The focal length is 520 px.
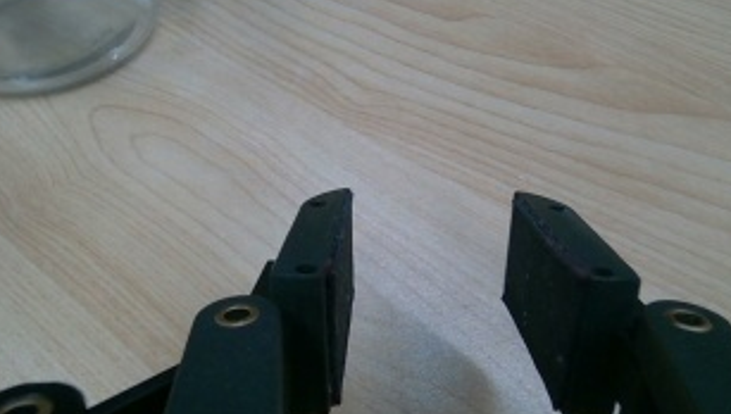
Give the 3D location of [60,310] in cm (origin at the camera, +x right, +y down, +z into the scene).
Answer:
(-7.5, 2.6, 13.1)

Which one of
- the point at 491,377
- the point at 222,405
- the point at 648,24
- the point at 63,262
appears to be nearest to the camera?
the point at 222,405

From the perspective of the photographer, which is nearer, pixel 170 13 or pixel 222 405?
pixel 222 405

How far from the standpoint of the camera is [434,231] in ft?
0.47

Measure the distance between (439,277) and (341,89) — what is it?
0.08 meters

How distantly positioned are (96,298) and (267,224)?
46 mm

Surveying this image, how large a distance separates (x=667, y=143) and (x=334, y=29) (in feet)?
0.41

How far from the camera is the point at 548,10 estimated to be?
0.21 m

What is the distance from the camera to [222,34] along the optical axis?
0.20 metres

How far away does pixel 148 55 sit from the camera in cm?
19.4

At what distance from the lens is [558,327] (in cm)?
7.8

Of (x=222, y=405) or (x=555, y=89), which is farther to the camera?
(x=555, y=89)

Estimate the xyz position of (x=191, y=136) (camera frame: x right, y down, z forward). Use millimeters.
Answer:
(-55, -22, 167)

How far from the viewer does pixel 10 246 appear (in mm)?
143

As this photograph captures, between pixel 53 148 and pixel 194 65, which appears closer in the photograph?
pixel 53 148

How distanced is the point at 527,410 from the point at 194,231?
3.82 inches

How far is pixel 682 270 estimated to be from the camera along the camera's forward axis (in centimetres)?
13.4

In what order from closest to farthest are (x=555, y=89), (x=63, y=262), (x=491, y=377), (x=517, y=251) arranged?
(x=517, y=251)
(x=491, y=377)
(x=63, y=262)
(x=555, y=89)

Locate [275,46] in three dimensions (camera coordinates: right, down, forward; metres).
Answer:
(-0.034, -0.060, 0.196)

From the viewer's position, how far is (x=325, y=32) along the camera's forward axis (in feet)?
0.66

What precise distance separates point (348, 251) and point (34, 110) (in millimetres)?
140

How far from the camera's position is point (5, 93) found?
0.18 m
